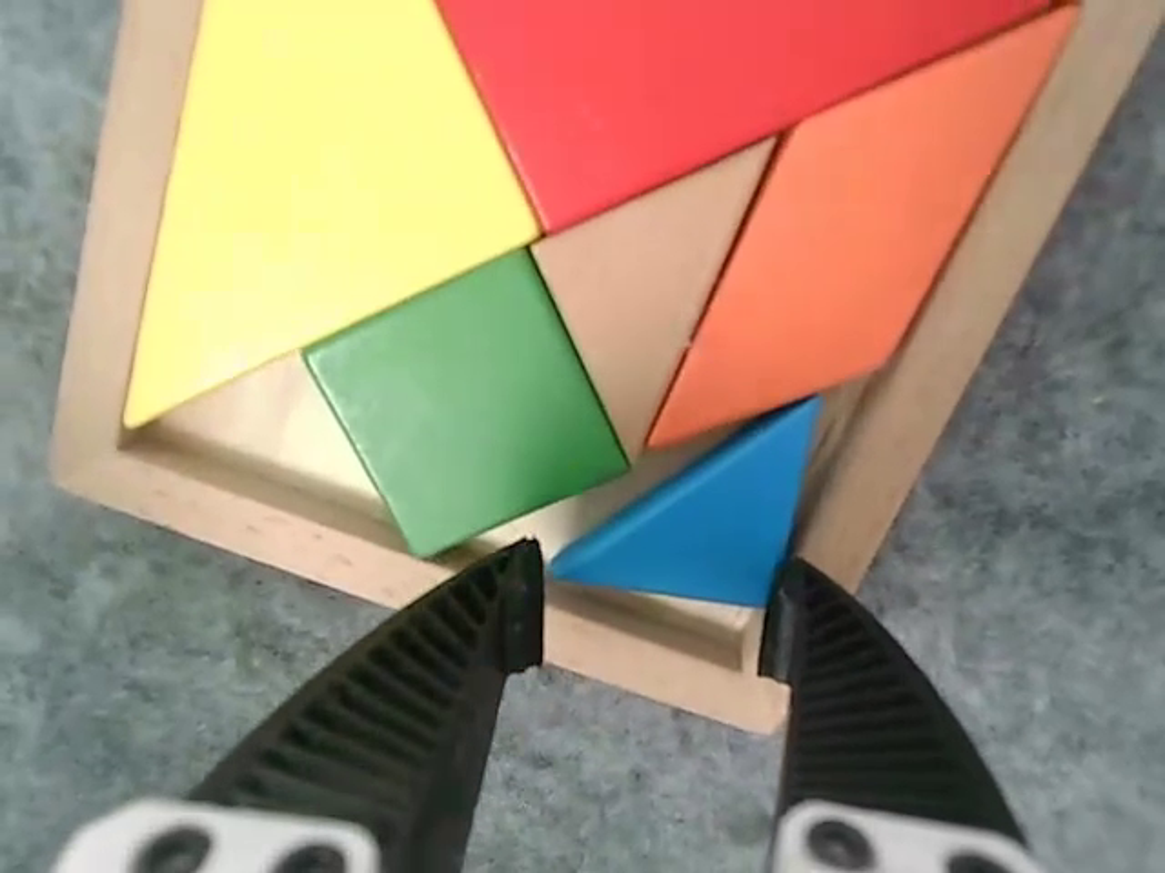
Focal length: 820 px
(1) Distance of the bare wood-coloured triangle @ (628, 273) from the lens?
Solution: The bare wood-coloured triangle @ (628, 273) is at a depth of 11.4 cm.
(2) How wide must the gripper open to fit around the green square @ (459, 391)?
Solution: To grasp the green square @ (459, 391), the gripper must open about 3.6 cm.
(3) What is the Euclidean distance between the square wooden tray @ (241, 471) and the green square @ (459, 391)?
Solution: The vector from the square wooden tray @ (241, 471) to the green square @ (459, 391) has a length of 4.2 cm.
